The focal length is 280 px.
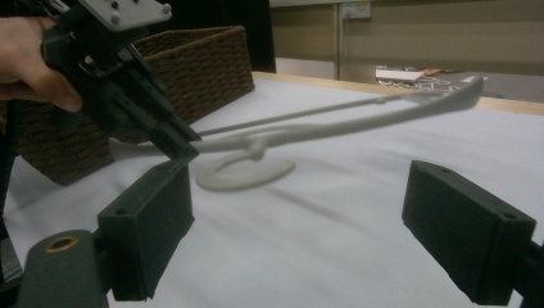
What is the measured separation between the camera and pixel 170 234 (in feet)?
0.26

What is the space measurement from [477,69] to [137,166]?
1.60 m

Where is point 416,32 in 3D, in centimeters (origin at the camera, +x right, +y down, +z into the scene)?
(72.3, -60.5, 138.4)

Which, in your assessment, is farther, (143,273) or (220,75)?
(220,75)

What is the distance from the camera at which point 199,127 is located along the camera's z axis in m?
0.46

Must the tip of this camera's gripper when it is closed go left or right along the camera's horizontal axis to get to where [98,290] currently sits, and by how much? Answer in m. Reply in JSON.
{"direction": "left", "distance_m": 0.038}

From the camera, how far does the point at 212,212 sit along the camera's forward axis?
0.28 meters

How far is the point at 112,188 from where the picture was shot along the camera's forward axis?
0.35m

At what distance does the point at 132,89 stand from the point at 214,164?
5.67 inches

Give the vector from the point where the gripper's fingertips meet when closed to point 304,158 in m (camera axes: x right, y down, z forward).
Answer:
(0.032, -0.001, 0.232)

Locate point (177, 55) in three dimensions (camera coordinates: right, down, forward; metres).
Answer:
(-0.145, -0.152, 0.431)

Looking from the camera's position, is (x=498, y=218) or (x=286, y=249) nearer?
(x=498, y=218)

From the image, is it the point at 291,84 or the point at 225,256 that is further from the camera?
the point at 291,84

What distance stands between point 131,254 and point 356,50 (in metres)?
1.71

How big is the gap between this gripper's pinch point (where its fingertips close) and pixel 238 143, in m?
0.15

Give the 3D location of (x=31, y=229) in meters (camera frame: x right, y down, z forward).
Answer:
(-0.262, 0.082, 0.302)

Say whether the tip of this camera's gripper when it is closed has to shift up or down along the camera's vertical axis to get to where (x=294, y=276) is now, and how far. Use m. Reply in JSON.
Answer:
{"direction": "down", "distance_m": 0.087}

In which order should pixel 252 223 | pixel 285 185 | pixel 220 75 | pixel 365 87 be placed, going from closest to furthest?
pixel 252 223
pixel 285 185
pixel 220 75
pixel 365 87

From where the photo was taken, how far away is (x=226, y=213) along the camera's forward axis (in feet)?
0.92

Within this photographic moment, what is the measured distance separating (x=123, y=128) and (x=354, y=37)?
1.56m

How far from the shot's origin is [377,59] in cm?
154.9

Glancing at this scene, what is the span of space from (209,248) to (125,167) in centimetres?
21.3

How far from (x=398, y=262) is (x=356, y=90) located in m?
0.36

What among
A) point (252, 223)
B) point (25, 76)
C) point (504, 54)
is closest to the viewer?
point (25, 76)

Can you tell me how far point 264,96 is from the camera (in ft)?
1.77

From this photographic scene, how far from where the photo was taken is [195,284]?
21.8 cm

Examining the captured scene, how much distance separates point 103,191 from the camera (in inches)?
13.48
